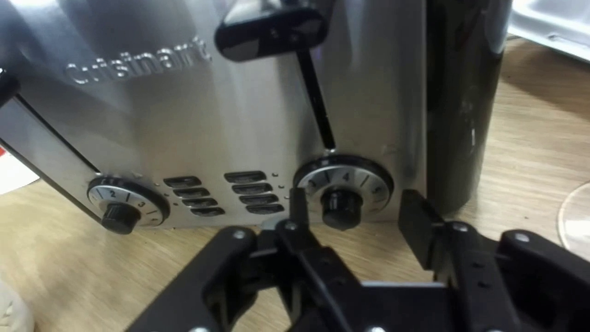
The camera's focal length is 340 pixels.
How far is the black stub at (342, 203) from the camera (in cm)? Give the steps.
Real size ≈ 2.1 cm
Edges: (342, 188), (342, 230)
Size in the image = 230 - 188 = 42 px
Distance = focal length × real size / size in the image = 340 × 2.1 / 42 = 17.0 cm
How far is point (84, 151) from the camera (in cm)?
17.6
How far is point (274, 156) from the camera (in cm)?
16.0
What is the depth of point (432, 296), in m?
0.09
